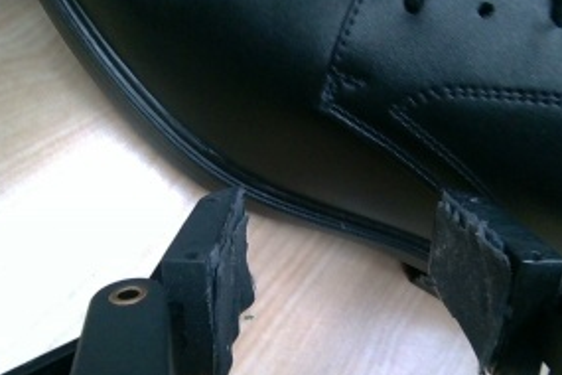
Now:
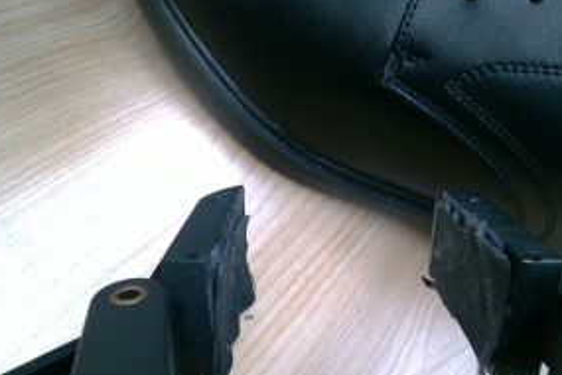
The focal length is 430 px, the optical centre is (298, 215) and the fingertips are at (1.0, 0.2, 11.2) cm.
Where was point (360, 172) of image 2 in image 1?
[309, 199]
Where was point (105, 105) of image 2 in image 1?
[20, 136]
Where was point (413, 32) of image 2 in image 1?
[350, 51]
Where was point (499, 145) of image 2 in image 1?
[452, 175]
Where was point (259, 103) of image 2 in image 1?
[192, 129]
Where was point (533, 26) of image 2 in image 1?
[483, 44]
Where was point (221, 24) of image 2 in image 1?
[142, 43]
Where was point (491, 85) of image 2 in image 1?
[440, 110]
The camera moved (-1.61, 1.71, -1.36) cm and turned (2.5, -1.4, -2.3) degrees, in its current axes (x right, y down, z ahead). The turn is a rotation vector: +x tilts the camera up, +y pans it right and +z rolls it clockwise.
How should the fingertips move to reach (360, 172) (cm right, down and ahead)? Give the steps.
Match in image 1: (309, 199)
Lens distortion: small
With the camera's turn undone = (309, 199) rotated by (-2.5, 1.4, 2.3) degrees = (320, 218)
Shift in y = 218 - 172 = 46 px
Pixels from centre = 218 - 215 = 3 px
Depth = (focal length * move down - pixels from centre * move ahead) / shift = (430 * 1.71 - 3 * (-1.36)) / 46 = (735.3 - (-4.08)) / 46 = 739.38 / 46 = 16.1 cm
Right of the camera = (x - centre x) * depth / focal length = (360 - 298) * 16.1 / 430 = 2.3 cm
Down from the camera = (y - centre y) * depth / focal length = (172 - 215) * 16.1 / 430 = -1.6 cm
From the fingertips = (right, down, depth) - fingertips = (2.3, -1.6, 16.1) - (1.0, 0.2, 11.2) = (1.3, -1.8, 4.9) cm
If I closed now, would that point be between the fingertips? no
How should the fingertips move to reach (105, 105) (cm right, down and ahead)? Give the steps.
Match in image 1: (20, 136)
Lens distortion: small
With the camera's turn undone = (20, 136) rotated by (-2.5, 1.4, 2.3) degrees = (40, 146)
Shift in x = 40 - 105 = -65 px
Pixels from centre = 40 - 298 = -258 px
Depth = (focal length * move right - pixels from centre * move ahead) / shift = (430 * (-1.61) - (-258) * (-1.36)) / (-65) = (-692.3 - 350.88) / (-65) = -1043.18 / (-65) = 16.0 cm
Right of the camera = (x - centre x) * depth / focal length = (105 - 298) * 16.0 / 430 = -7.2 cm
Down from the camera = (y - centre y) * depth / focal length = (105 - 215) * 16.0 / 430 = -4.1 cm
From the fingertips = (right, down, depth) - fingertips = (-7.2, -4.1, 16.0) - (1.0, 0.2, 11.2) = (-8.2, -4.3, 4.8) cm
If I closed now, would that point be between the fingertips? no
